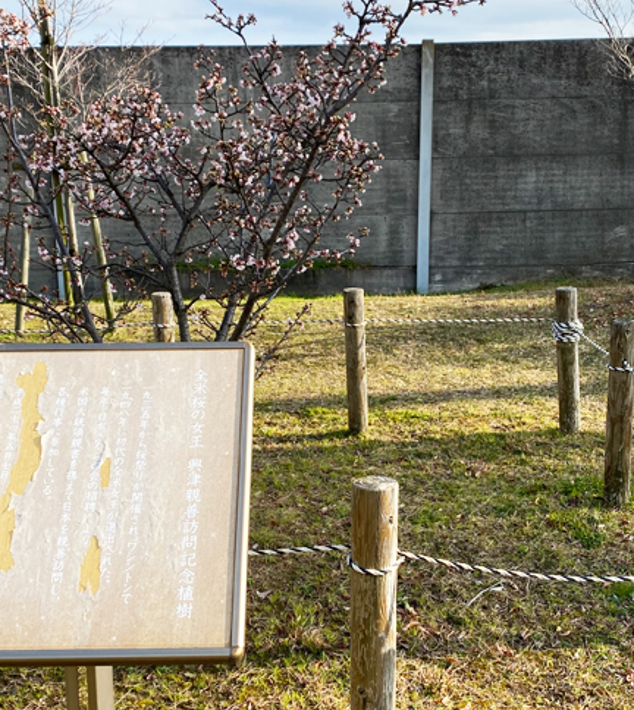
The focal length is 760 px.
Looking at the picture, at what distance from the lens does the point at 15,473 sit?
80.2 inches

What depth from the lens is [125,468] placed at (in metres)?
2.04

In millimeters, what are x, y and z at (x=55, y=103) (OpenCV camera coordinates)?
(-2700, -2595, 7551)

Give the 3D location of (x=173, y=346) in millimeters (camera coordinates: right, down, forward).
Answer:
(-420, -28, 2229)

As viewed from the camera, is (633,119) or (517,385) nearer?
(517,385)

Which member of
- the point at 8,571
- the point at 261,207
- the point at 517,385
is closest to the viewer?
the point at 8,571

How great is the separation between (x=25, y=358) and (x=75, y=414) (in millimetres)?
253

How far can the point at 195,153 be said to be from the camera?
1024 cm

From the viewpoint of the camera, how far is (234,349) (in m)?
2.21

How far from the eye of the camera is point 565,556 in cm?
404

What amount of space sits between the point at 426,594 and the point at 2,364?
2421 mm

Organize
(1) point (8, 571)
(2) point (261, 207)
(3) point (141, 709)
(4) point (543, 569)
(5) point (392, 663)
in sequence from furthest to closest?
(2) point (261, 207), (4) point (543, 569), (3) point (141, 709), (5) point (392, 663), (1) point (8, 571)

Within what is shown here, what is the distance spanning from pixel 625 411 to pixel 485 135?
6902mm

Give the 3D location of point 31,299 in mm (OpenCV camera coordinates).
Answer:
(-1911, -377, 5054)

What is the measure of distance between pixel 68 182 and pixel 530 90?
25.5 feet

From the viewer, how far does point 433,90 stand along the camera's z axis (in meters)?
10.2

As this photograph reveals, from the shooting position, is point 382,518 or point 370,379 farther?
point 370,379

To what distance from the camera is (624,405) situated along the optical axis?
4383 mm

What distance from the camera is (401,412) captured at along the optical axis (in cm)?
614

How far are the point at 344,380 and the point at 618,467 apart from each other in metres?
3.02

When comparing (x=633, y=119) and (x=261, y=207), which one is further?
(x=633, y=119)

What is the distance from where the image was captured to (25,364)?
2203 mm

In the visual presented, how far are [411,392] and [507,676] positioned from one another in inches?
139
